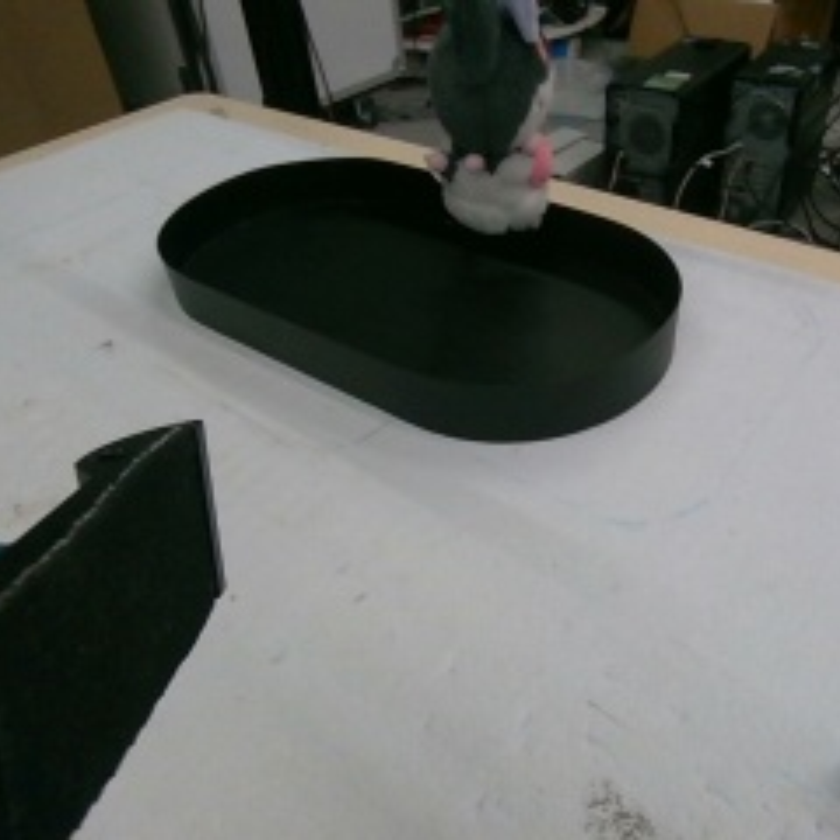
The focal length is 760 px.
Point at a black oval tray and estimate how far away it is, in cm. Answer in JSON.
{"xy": [498, 337], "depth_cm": 36.8}
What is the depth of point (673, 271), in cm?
35.2
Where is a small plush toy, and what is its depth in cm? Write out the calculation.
Location: (488, 61)
Edges: (439, 117), (544, 117)
Span in pixels = 544 - 439 = 105 px
Actual span ≈ 4.7 cm
Depth = focal length * actual span / span in pixels = 760 * 4.7 / 105 = 34.0 cm
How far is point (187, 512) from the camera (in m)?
0.087
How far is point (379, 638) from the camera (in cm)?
24.6
